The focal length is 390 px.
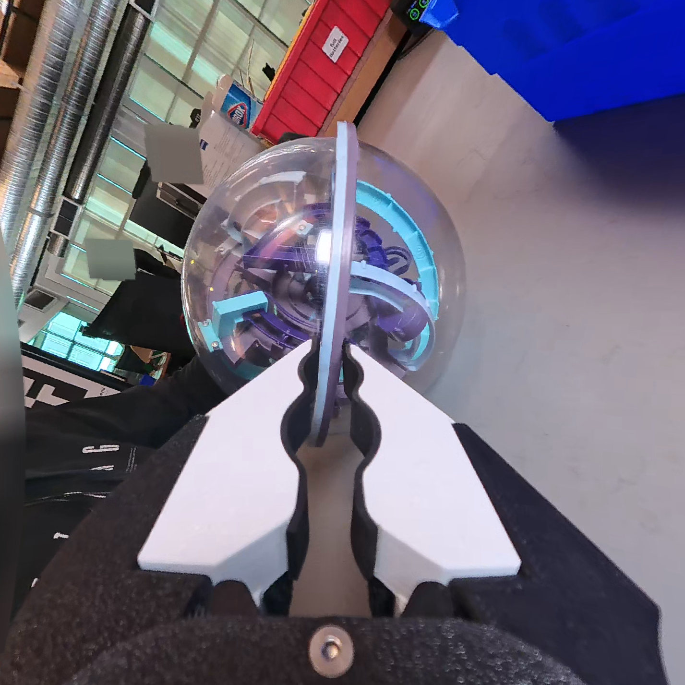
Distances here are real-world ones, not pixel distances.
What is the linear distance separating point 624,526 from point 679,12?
0.19 meters

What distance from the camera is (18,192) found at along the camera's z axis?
4998 millimetres

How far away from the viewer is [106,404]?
505 millimetres

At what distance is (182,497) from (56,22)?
249.23 inches

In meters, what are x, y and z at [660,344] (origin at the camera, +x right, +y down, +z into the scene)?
(0.118, 0.002, 0.147)

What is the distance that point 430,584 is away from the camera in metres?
0.06

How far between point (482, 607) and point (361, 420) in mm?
55

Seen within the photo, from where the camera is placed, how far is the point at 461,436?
89 millimetres

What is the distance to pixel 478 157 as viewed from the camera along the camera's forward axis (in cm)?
32.5

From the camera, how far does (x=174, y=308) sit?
1.41 metres

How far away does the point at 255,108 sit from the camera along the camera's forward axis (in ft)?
3.62

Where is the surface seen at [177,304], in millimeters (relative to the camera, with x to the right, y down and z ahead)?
(-612, -131, 1432)

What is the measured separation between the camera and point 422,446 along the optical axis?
85 mm

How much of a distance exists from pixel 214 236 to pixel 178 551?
13.3 centimetres

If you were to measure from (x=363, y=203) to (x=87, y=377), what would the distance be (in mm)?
905

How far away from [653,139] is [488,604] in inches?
9.06

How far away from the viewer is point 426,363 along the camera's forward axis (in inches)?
6.89

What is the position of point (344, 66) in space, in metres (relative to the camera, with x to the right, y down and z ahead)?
(0.002, -0.479, 0.738)
